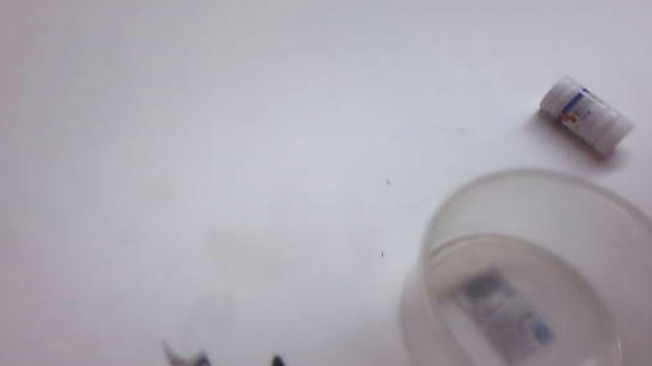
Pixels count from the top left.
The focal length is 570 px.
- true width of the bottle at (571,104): 1.3 inches.
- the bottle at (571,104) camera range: 18.0 inches.
